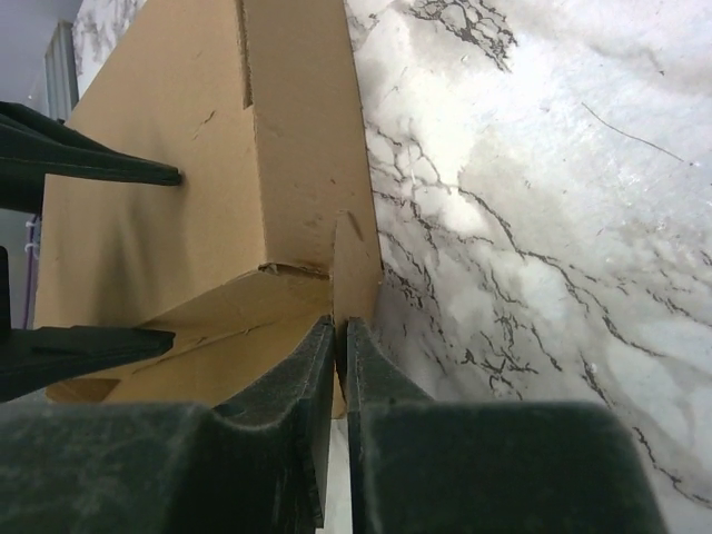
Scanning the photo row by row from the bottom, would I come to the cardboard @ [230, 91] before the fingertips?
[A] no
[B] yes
A
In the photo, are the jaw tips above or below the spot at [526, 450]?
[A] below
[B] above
B
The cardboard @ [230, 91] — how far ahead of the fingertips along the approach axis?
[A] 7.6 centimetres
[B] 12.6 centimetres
A
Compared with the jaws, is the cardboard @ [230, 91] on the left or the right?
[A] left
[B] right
A
